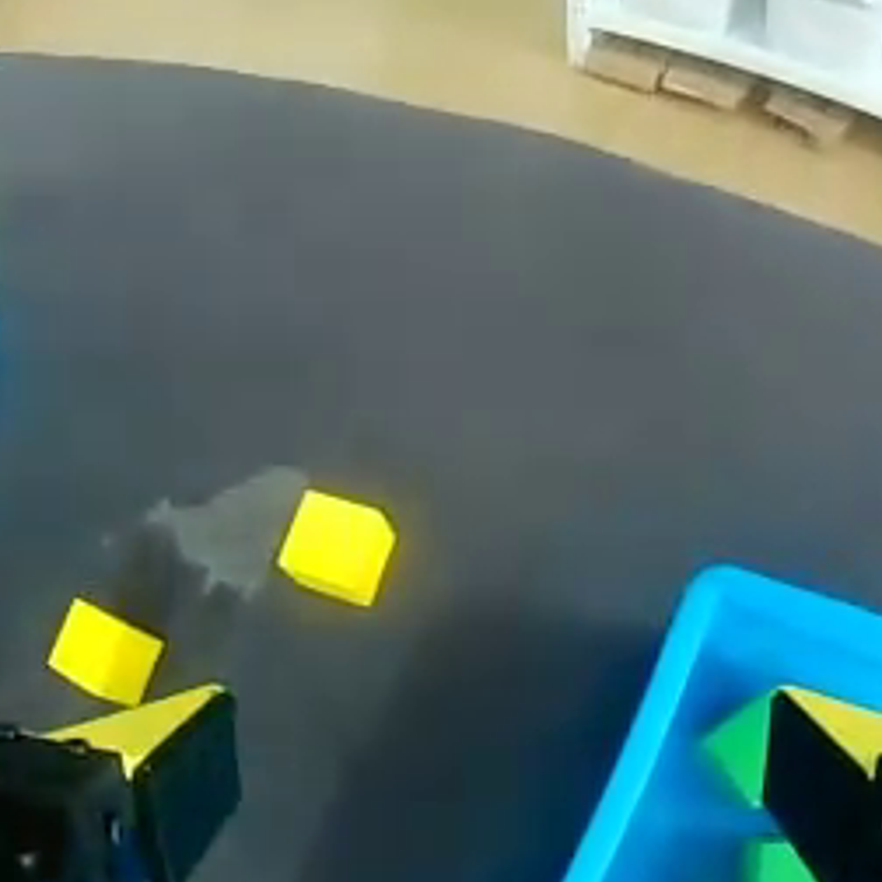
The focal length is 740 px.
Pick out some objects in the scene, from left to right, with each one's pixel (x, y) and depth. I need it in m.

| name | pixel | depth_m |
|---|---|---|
| yellow cube | [99, 652] | 0.236 |
| yellow cube | [337, 547] | 0.252 |
| brown cardboard box | [628, 64] | 1.415 |
| brown cardboard box | [715, 85] | 1.368 |
| green cube | [736, 743] | 0.219 |
| brown cardboard box | [820, 120] | 1.298 |

